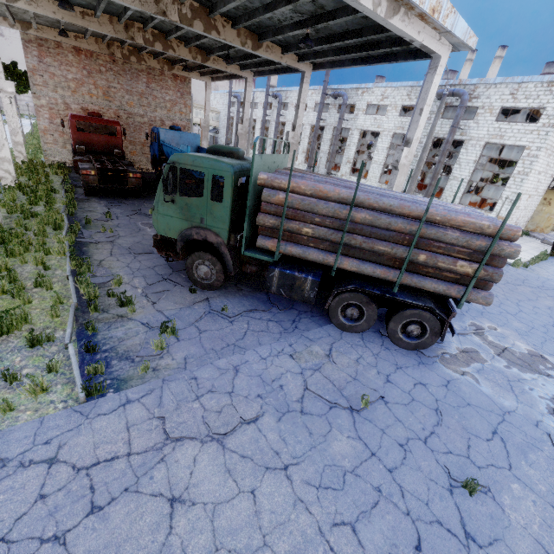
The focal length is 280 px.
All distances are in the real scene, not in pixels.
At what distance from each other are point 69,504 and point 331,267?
641 cm

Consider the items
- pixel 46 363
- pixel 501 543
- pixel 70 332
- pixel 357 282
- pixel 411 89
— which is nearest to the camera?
pixel 501 543

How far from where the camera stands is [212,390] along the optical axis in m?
5.22

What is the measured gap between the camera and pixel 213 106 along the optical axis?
6234 centimetres

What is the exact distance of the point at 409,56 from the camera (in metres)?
10.1

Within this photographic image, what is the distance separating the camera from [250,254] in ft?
23.5

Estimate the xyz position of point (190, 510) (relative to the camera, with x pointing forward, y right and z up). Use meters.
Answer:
(3.57, -1.12, -3.01)

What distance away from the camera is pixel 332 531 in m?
3.61

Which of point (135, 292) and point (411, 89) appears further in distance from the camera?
point (411, 89)

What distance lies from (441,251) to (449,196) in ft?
79.2

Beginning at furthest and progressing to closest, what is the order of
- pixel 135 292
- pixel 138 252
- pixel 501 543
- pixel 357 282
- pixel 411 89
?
pixel 411 89, pixel 138 252, pixel 135 292, pixel 357 282, pixel 501 543

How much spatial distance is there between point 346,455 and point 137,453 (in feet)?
10.7

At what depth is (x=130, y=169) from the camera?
53.0 ft

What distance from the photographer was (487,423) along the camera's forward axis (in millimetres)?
5609

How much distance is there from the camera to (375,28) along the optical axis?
897cm

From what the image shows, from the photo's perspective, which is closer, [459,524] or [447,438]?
[459,524]

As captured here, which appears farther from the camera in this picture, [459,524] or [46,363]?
[46,363]

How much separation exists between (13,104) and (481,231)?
26070 mm

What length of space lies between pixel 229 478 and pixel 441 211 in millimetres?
6121

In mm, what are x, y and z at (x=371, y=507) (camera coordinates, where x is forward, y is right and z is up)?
(3934, 1346, -3276)

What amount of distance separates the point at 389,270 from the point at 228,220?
415cm

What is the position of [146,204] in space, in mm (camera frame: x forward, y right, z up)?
(15336, -7213, 4002)

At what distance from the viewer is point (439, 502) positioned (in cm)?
414
